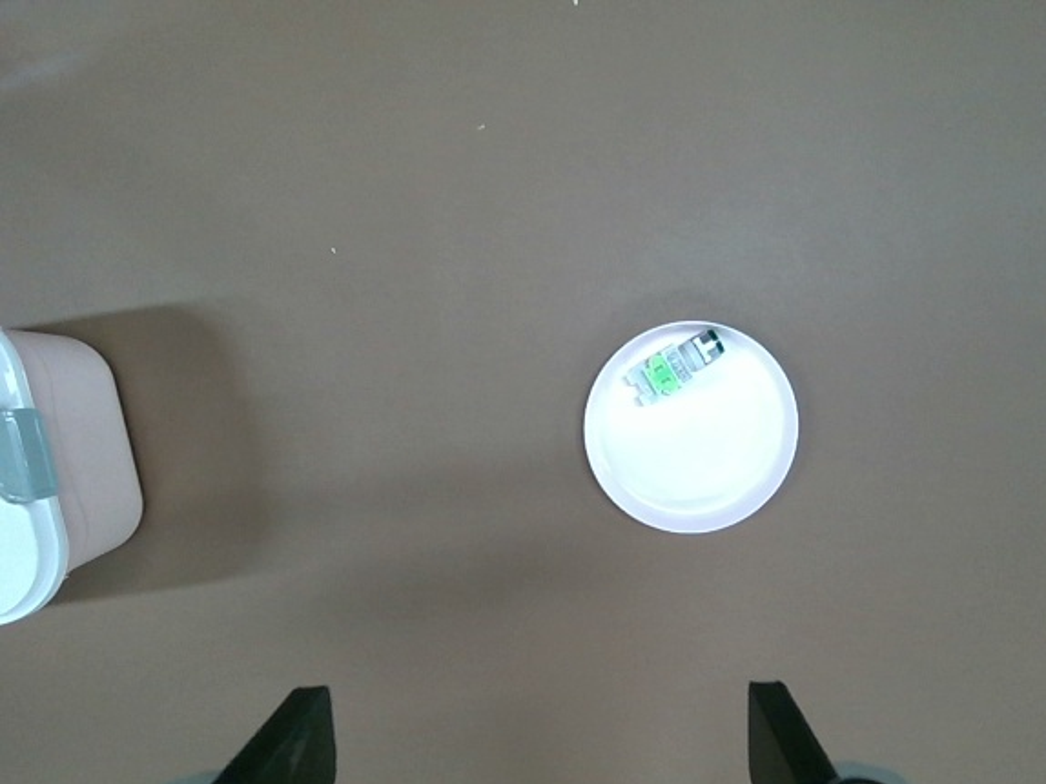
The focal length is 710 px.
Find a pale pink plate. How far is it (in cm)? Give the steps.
Position in the image: (702, 467)
Opposite edges: (584, 427), (799, 427)
Span in the image = 799 - 584 = 215 px
Real span ≈ 18.6 cm
Depth = focal length · real span / span in the image = 710 · 18.6 / 215 = 61.4 cm
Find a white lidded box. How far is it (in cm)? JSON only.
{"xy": [39, 531], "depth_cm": 50.2}
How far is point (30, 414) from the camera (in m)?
0.498
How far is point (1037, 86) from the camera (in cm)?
58.0
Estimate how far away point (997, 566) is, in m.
0.633
